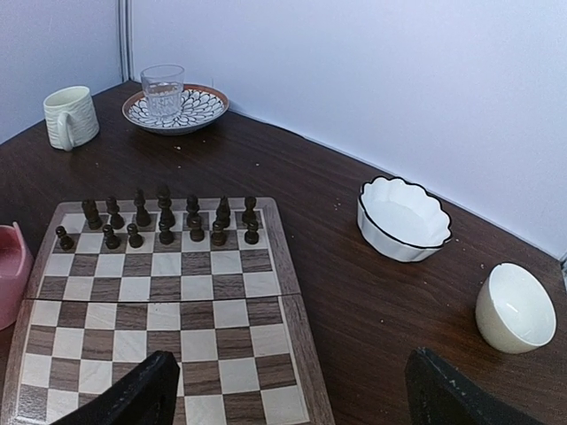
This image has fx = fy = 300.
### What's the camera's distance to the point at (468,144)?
0.452m

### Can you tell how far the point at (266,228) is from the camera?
0.342m

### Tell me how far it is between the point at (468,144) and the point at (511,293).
0.268m

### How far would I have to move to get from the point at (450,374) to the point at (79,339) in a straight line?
0.275m

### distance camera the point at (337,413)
0.223m

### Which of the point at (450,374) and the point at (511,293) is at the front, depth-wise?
the point at (450,374)

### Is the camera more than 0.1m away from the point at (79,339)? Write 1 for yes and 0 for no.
1

